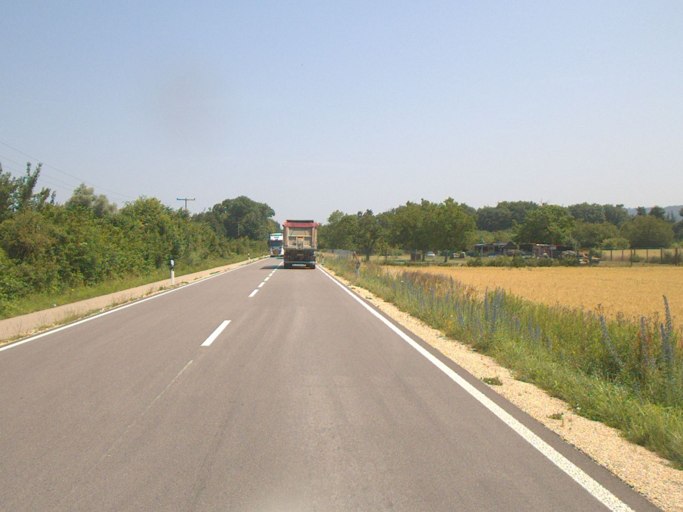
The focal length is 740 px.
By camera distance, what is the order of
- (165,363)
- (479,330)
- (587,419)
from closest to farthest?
(587,419), (165,363), (479,330)

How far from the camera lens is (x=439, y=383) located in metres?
8.63

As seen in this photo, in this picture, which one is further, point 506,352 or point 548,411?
point 506,352

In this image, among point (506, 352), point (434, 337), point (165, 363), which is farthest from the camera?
point (434, 337)

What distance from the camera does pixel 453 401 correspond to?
25.2 ft

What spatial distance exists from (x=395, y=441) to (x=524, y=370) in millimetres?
4460

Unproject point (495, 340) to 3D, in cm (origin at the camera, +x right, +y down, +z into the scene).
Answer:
(247, 130, 1199)

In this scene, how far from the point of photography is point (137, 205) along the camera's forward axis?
67.0 m

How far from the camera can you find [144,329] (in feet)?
47.5

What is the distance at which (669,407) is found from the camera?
803 centimetres

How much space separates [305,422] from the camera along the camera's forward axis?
662 cm

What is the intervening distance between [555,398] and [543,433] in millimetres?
2182

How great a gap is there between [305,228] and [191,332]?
42.0m

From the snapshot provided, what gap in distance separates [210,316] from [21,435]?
35.3 feet

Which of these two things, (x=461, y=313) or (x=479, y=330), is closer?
(x=479, y=330)

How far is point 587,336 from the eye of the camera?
37.4ft

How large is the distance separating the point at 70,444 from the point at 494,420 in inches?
144

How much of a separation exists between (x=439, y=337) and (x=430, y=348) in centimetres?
228

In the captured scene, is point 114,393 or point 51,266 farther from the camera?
point 51,266

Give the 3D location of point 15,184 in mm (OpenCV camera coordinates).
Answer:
(-17397, -3651, 38957)

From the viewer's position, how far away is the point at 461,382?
345 inches

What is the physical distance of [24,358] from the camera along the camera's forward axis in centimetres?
1088

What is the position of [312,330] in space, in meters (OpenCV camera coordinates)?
(-0.55, 1.35, 14.19)
